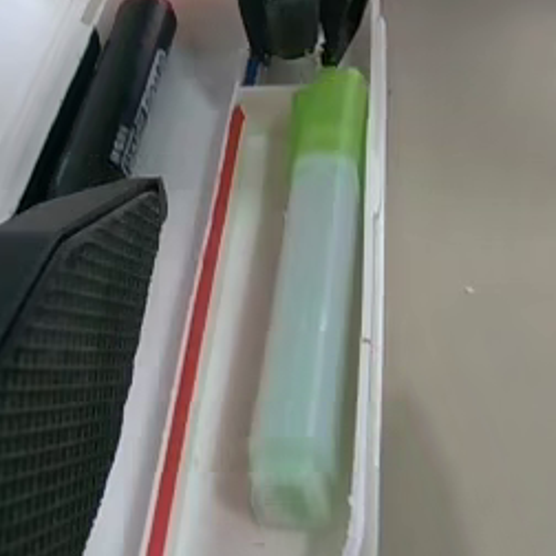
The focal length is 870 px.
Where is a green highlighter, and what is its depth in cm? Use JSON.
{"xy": [296, 440], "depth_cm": 15.9}
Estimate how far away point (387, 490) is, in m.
0.180
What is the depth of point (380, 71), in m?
0.240
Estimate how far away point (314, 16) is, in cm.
23.9
